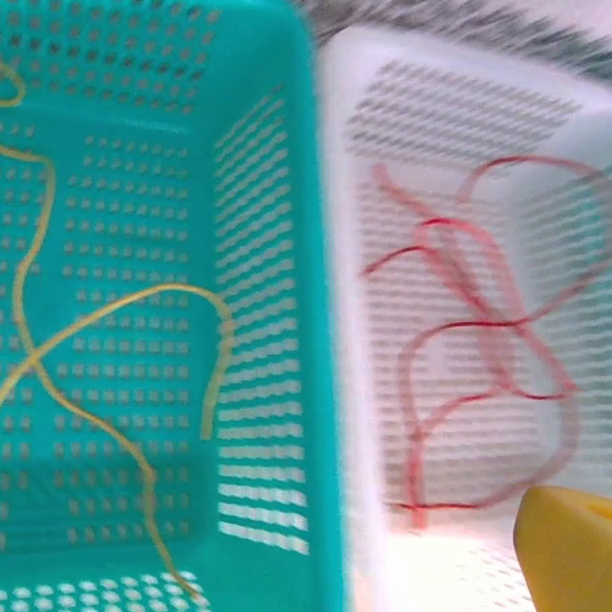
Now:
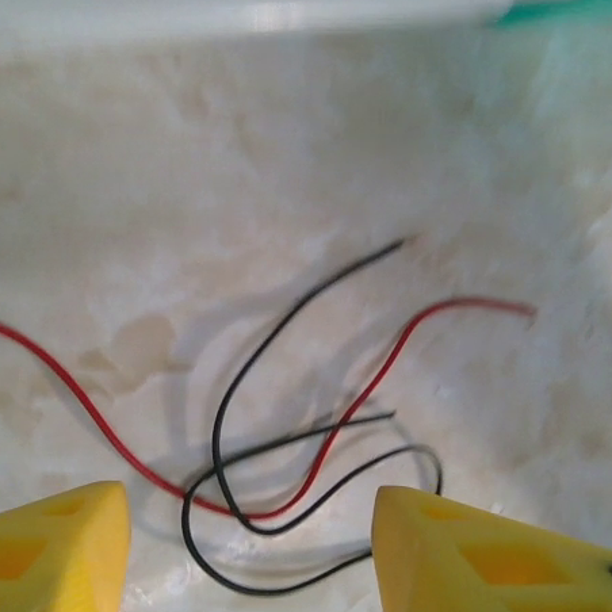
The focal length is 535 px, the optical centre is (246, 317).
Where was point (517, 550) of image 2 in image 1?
on the gripper
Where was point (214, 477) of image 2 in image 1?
out of view
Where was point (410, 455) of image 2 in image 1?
out of view
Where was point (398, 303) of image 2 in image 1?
out of view
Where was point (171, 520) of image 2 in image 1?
out of view
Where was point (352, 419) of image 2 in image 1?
out of view
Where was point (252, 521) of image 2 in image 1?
out of view
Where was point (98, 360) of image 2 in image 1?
out of view
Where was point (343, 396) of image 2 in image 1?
out of view
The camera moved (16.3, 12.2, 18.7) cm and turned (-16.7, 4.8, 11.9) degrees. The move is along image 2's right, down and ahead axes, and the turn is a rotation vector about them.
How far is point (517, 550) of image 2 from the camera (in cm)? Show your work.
Same point in image 1: it moves with the camera, so can't triangulate
Depth by eye ≈ 7.1 cm
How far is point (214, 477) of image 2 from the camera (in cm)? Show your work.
Same point in image 1: out of view, so can't triangulate
Depth by eye ≈ 22.5 cm
